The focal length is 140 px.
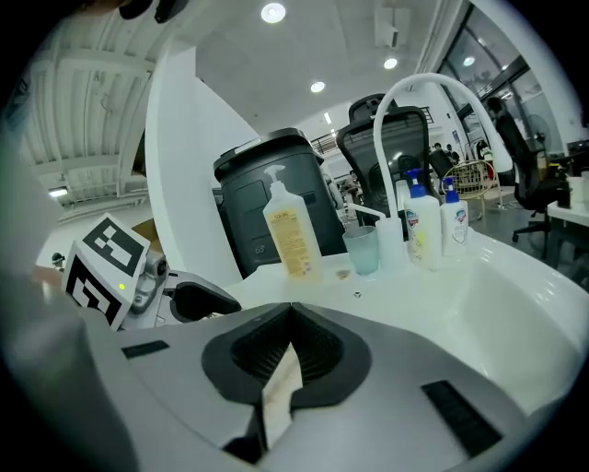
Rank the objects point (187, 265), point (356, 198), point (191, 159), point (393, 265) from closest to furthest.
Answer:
1. point (393, 265)
2. point (187, 265)
3. point (191, 159)
4. point (356, 198)

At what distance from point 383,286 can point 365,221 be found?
2.148 ft

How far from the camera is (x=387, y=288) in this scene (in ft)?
0.848

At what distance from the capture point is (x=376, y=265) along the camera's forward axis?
0.928 ft

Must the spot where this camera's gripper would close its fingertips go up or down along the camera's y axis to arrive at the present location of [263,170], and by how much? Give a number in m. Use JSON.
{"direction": "up", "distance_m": 0.343}

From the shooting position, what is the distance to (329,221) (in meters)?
0.606

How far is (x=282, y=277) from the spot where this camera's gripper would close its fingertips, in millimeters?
317

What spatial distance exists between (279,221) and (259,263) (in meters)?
0.411

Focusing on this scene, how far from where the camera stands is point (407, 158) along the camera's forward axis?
578 mm

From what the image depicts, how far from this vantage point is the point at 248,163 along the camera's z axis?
1.932 ft

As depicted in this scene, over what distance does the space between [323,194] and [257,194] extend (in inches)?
11.84

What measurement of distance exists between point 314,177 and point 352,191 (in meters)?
0.542

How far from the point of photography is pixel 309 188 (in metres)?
0.590

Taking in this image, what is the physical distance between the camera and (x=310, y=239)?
12.50 inches

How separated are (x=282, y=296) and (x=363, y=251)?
0.225 metres

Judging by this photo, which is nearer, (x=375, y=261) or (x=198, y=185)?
(x=375, y=261)

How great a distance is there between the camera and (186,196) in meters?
0.474

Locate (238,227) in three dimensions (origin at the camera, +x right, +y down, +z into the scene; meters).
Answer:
(-0.279, -0.034, 0.663)

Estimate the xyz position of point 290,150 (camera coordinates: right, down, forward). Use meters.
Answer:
(-0.019, -0.374, 0.567)

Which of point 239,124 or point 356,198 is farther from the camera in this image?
point 239,124

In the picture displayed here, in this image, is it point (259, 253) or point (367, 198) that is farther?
point (367, 198)

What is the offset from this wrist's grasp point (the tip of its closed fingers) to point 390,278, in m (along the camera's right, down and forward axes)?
(0.214, 0.043, 0.151)

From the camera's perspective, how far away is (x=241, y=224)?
655 mm

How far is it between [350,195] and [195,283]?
1.102 m

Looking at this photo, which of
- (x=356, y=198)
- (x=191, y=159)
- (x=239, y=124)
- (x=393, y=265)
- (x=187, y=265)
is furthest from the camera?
(x=239, y=124)

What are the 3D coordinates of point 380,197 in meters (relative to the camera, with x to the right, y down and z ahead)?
(0.511, -0.217, 0.736)

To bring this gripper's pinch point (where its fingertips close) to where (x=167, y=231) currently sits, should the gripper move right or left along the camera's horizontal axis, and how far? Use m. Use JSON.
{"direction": "left", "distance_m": 0.476}
